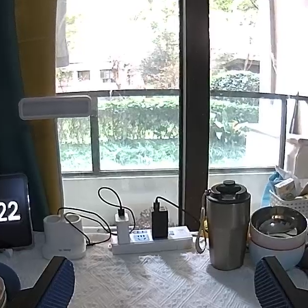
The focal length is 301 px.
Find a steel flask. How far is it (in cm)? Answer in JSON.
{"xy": [227, 225], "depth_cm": 55.9}
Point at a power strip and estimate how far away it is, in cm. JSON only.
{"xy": [151, 241], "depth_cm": 66.9}
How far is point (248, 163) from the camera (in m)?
2.41
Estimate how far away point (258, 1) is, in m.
1.98
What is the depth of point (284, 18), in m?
2.00
